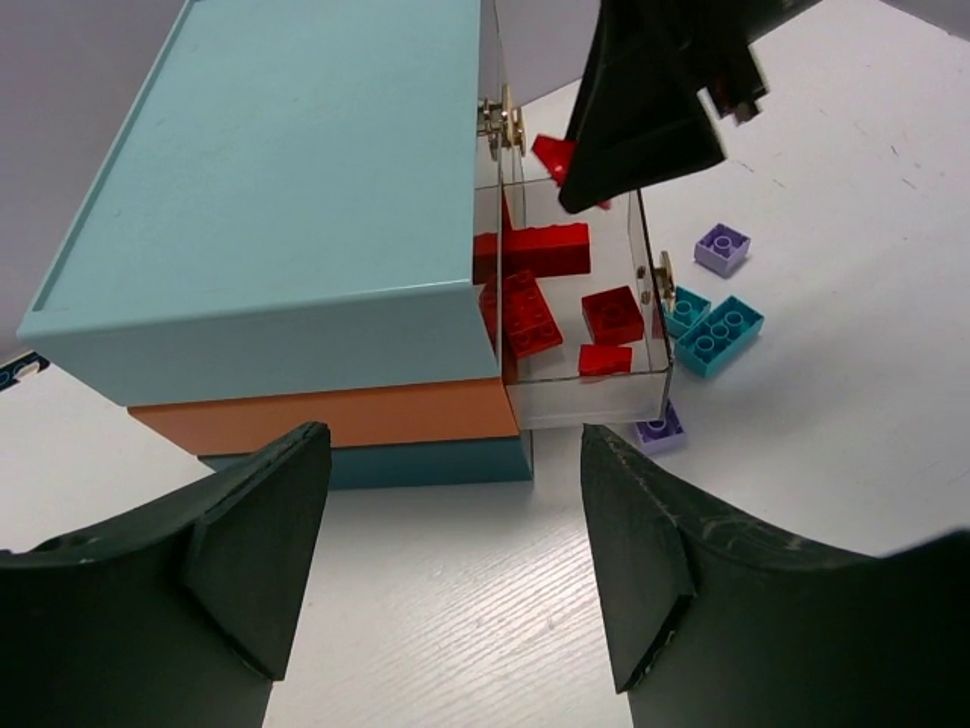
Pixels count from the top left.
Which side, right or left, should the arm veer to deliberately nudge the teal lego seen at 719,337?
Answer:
right
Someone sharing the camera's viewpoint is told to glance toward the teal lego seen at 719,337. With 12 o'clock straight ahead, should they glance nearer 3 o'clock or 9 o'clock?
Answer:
3 o'clock
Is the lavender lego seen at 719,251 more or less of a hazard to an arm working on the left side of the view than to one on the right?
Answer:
less
